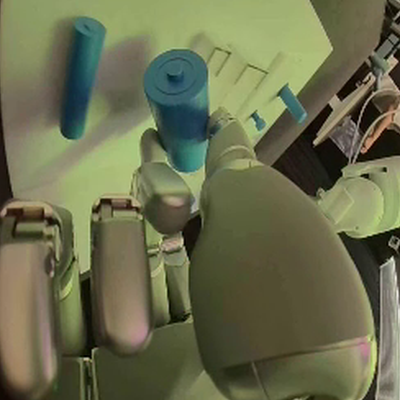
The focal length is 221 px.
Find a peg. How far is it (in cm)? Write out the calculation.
Location: (79, 74)
Edge pixels: (69, 139), (91, 18)
Apparent size = sqrt((91 - 69)^2 + (139 - 18)^2) = 123 px
Physical size ≈ 4.9 cm
Distance = focal length * physical size / apparent size = 221 * 4.9 / 123 = 8.8 cm
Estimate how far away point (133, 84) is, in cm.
12.5
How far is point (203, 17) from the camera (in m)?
0.118
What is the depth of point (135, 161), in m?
0.192
